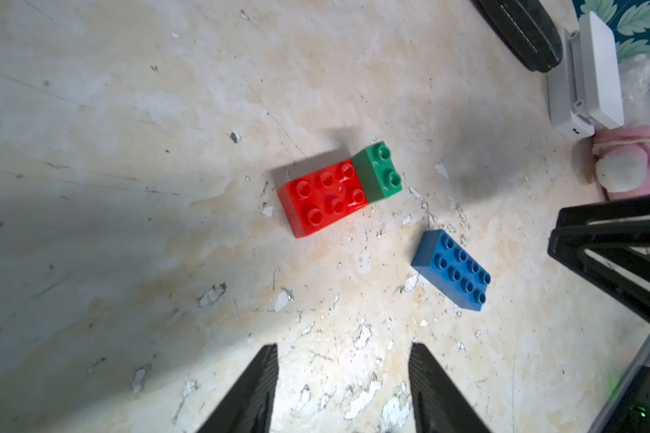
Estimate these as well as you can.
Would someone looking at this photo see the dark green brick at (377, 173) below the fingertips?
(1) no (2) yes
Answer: (1) no
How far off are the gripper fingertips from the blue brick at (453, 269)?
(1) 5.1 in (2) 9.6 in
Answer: (1) 5.1 in
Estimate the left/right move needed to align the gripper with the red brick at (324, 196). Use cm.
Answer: 1.5 cm to the left.
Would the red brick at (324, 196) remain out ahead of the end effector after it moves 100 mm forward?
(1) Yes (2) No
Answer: (2) No
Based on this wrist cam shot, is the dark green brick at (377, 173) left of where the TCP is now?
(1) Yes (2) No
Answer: (2) No
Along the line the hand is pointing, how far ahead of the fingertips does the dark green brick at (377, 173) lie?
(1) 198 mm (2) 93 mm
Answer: (2) 93 mm
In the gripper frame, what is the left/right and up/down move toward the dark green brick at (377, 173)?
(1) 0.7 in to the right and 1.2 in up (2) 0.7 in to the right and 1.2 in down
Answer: (1) 0.7 in to the right and 1.2 in up
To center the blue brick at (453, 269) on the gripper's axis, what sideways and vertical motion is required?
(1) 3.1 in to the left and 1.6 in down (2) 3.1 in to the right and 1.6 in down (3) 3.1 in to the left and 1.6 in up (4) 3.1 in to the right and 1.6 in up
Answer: (2) 3.1 in to the right and 1.6 in down
